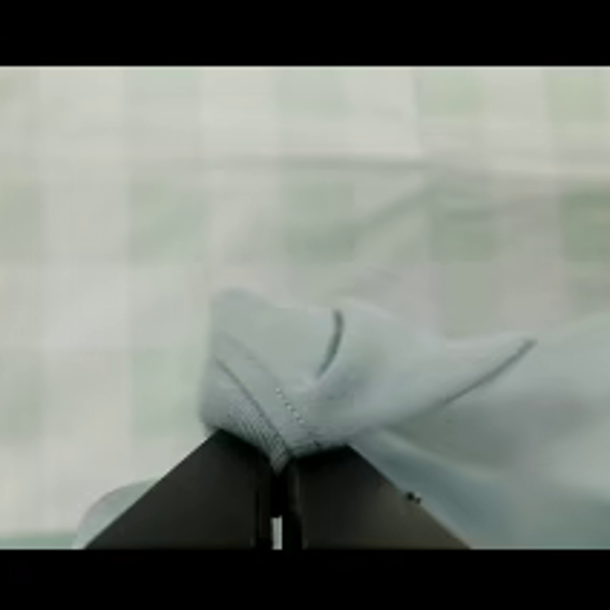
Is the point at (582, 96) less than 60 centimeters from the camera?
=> Yes
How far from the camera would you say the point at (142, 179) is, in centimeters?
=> Roughly 33.3 centimeters from the viewpoint.
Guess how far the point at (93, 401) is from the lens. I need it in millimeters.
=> The depth is 309 millimeters.
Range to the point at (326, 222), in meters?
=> Roughly 0.349 meters.
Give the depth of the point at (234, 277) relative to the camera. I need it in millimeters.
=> 334 millimeters.
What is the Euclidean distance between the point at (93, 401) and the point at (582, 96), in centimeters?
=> It's about 30.9 centimeters.
